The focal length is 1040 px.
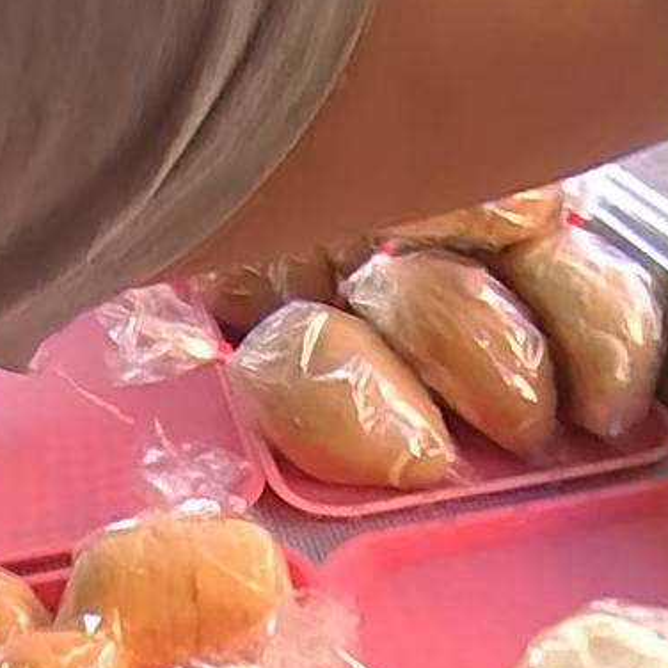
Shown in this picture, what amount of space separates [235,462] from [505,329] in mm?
214

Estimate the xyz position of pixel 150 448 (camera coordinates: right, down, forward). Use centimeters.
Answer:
(-12.4, 7.7, 70.6)

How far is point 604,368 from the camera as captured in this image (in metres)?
0.737

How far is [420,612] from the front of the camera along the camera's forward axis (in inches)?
26.11

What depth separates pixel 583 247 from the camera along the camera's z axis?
811mm

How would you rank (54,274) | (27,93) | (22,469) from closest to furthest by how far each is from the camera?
1. (27,93)
2. (54,274)
3. (22,469)

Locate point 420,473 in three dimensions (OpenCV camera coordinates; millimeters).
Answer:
(58, 94, 717)

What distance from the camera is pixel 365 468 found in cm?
71.4

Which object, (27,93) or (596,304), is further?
(596,304)

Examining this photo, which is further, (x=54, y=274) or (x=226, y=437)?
(x=226, y=437)

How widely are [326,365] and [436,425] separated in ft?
0.292

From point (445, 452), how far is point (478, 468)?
0.031m

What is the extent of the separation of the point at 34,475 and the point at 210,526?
22.2 cm

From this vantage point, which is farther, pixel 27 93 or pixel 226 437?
pixel 226 437

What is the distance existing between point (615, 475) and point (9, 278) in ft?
1.969

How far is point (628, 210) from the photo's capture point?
2.925ft

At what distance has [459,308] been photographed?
74.5cm

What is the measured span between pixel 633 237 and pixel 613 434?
7.67 inches

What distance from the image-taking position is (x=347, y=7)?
16.4 cm

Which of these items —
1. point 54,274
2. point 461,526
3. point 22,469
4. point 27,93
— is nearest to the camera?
point 27,93

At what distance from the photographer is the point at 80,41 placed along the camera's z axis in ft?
0.530

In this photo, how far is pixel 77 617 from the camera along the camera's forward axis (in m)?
0.555

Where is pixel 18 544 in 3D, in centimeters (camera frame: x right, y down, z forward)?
(-20.8, 13.9, 68.8)
